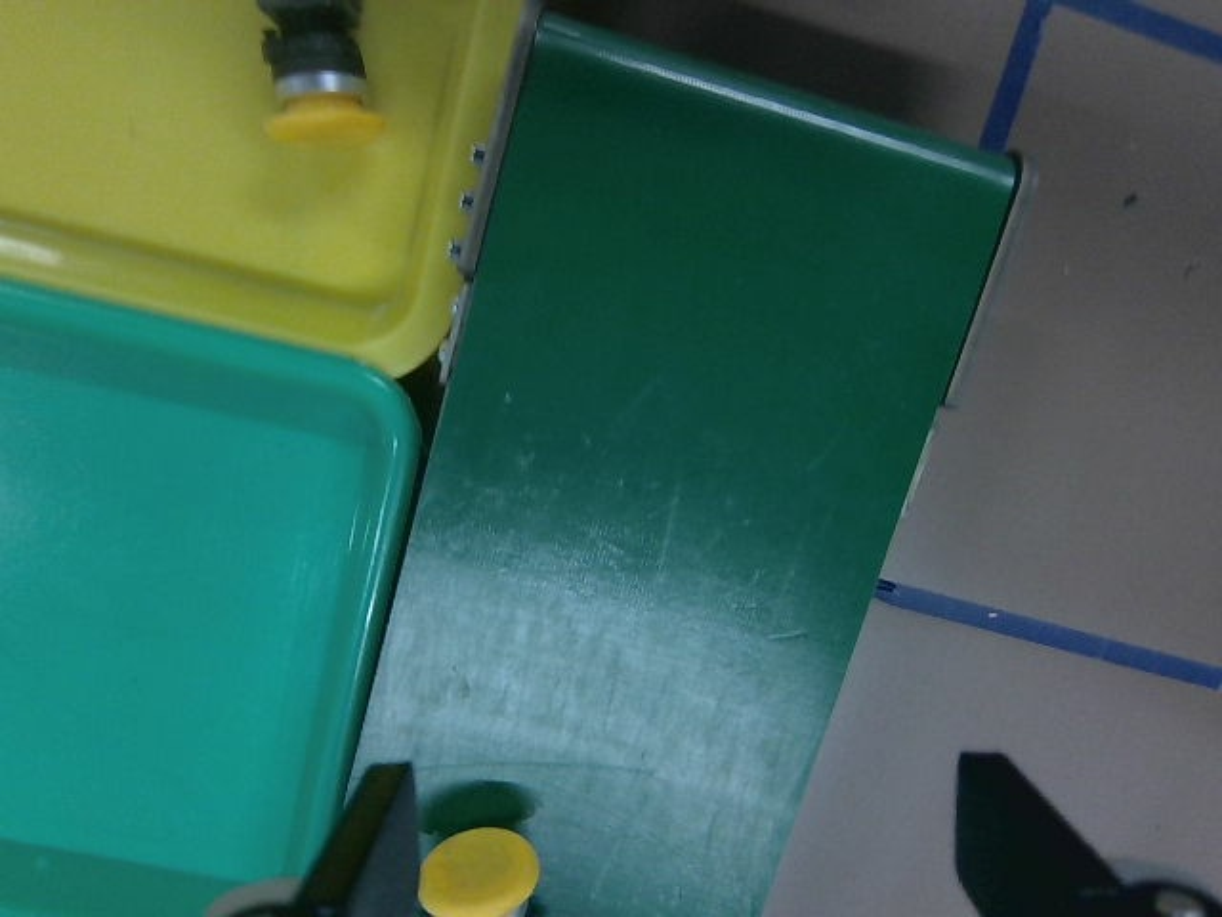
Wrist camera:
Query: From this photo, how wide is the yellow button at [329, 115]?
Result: 1.6 centimetres.
